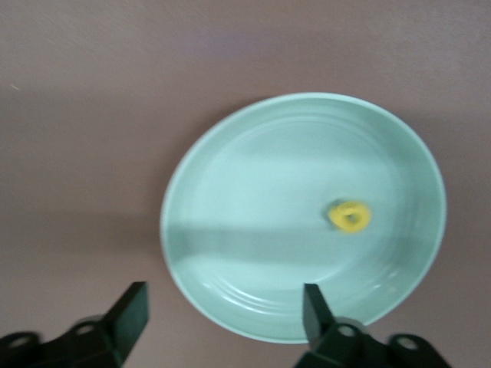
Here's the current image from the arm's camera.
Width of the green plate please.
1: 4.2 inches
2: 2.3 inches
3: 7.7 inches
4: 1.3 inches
3
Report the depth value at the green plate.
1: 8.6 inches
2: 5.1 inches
1
